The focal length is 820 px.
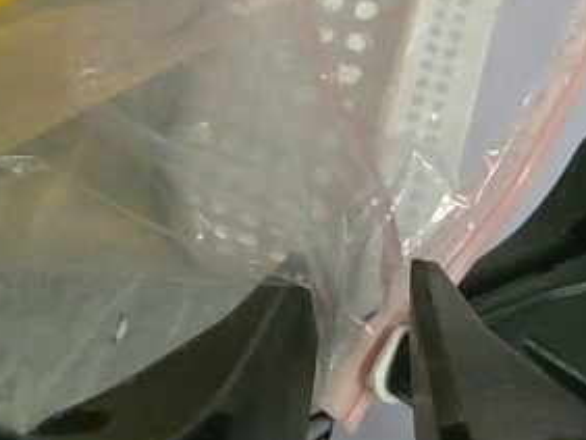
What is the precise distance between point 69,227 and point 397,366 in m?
0.137

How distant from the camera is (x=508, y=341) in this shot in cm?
17.6

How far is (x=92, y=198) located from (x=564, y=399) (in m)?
0.210

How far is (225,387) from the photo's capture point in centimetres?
8.9

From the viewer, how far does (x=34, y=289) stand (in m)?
0.254

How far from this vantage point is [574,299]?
7.30 inches

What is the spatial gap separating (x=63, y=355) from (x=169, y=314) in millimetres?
77

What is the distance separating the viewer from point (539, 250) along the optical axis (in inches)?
8.07

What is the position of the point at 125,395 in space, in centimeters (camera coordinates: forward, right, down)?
(8.7, -1.7, 1.8)

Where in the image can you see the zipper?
[566, 71]

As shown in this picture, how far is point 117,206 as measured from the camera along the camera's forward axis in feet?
0.933

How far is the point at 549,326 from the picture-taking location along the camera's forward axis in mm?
182

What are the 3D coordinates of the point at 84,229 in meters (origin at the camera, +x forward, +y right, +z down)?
(0.271, -0.066, 0.003)

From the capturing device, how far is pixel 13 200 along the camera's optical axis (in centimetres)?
23.4
